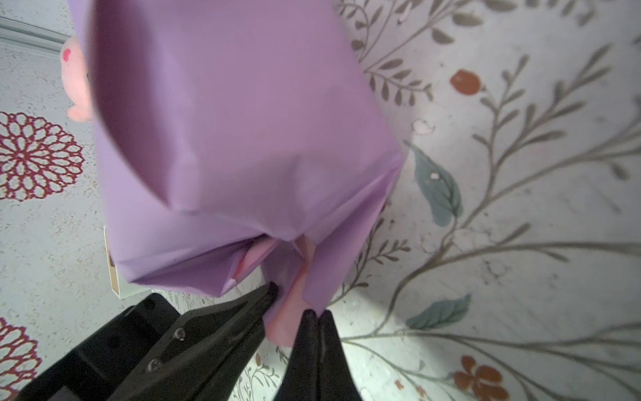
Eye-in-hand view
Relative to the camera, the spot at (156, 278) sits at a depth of 101 millimeters.
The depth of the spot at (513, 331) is 70 millimeters.
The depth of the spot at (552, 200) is 61 millimeters.
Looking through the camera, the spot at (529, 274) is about 66 millimeters away.
